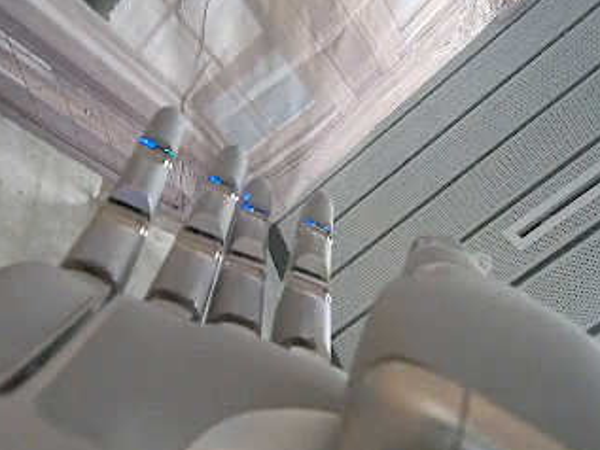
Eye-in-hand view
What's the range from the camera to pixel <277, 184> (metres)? I'd say 0.839 metres.
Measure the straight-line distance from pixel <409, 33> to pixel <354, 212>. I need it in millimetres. Roughly 1020 millimetres in a straight line.
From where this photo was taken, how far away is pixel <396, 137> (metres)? The depth is 1.785 metres.
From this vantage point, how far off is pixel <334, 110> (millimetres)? It's roughly 758 millimetres from the lens.
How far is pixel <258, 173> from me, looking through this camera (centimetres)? Close to 81.9 centimetres.
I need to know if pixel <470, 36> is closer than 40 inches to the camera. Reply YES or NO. YES
